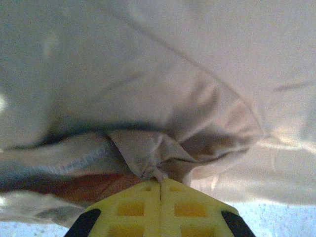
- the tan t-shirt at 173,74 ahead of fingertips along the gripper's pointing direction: 30 millimetres
